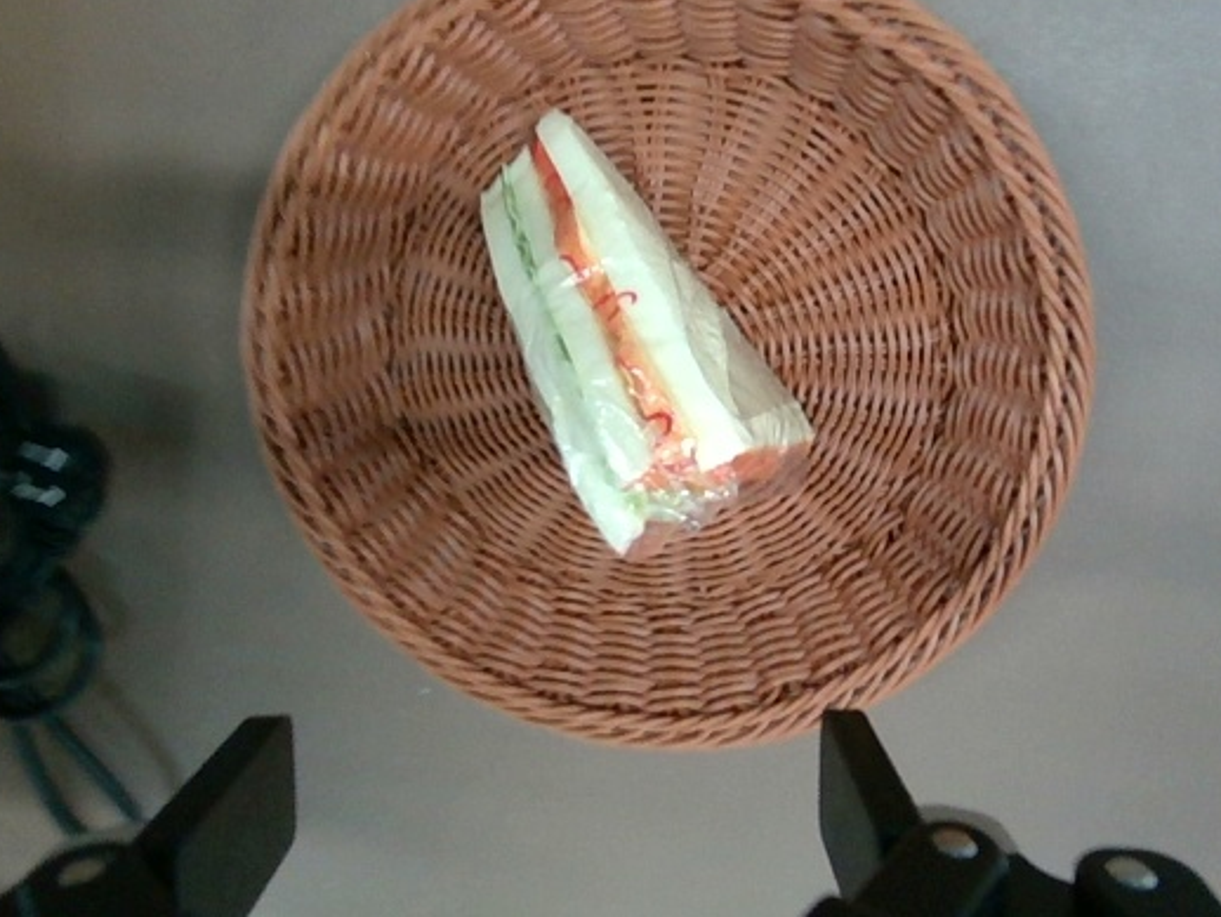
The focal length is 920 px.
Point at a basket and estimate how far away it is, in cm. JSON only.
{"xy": [965, 210], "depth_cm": 31.8}
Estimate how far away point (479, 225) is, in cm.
34.4
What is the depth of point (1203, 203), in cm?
34.2
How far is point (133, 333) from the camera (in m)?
0.385
